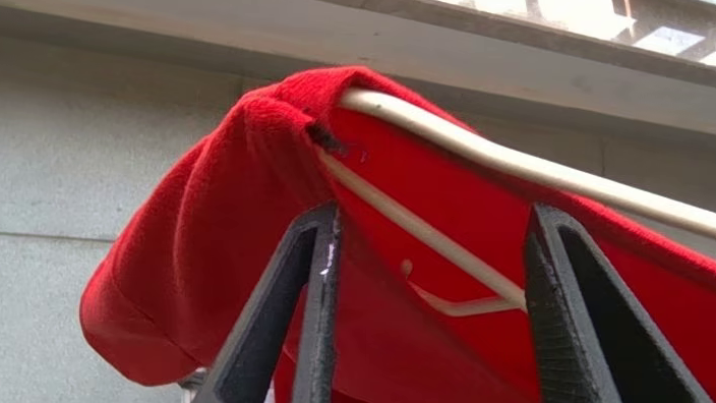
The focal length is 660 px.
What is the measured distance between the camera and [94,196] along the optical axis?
826 mm

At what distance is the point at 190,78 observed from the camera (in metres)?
0.909

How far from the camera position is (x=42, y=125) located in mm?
829

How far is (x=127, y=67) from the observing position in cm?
88.5

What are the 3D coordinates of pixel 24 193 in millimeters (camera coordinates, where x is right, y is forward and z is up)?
(-399, 801, 8)

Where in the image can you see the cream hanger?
(638, 206)

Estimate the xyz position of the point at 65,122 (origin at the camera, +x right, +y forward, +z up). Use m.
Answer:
(-0.363, 0.839, 0.097)

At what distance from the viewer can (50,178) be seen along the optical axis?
2.674 feet

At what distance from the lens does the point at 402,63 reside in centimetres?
88.5

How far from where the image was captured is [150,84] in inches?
35.00

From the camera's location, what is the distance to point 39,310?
0.772 m
